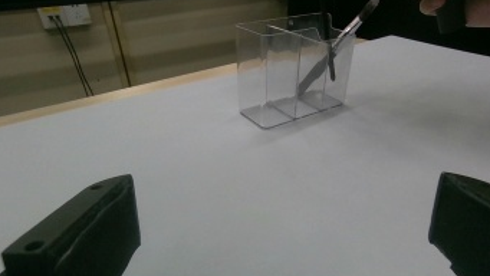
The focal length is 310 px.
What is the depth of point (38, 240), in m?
0.061
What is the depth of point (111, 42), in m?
1.329
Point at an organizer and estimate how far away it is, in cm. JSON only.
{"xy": [272, 72], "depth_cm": 30.7}
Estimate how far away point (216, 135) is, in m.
0.336
